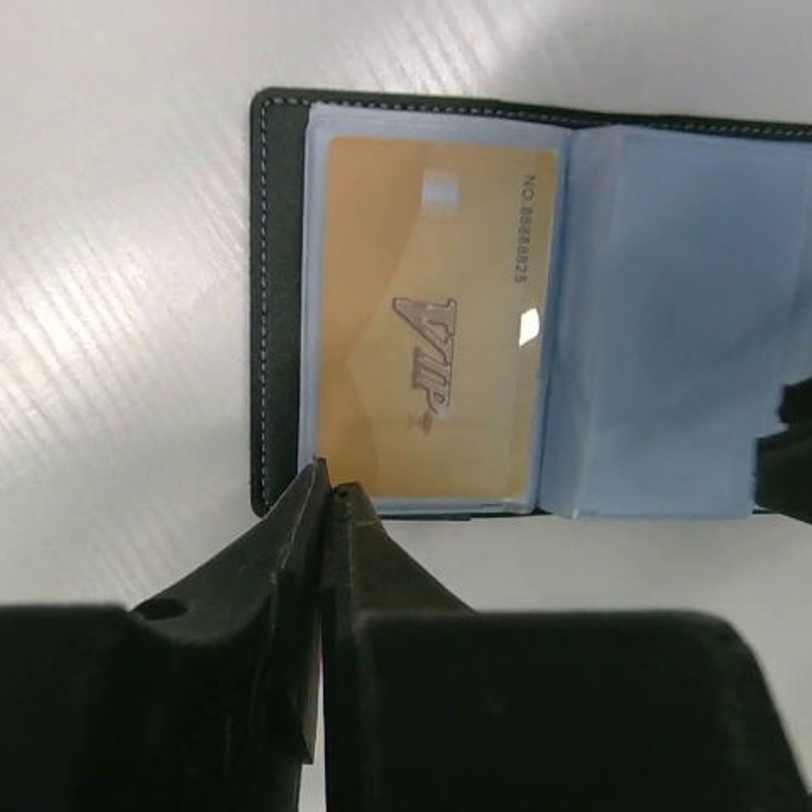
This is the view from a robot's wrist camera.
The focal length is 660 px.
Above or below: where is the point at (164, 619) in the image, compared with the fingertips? Below
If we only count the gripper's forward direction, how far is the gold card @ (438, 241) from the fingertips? Roughly 5.0 cm
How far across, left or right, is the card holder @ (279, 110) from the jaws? 1.2 cm to the left
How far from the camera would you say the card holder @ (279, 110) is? Roughly 15.4 cm
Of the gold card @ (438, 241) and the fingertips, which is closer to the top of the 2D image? The gold card @ (438, 241)
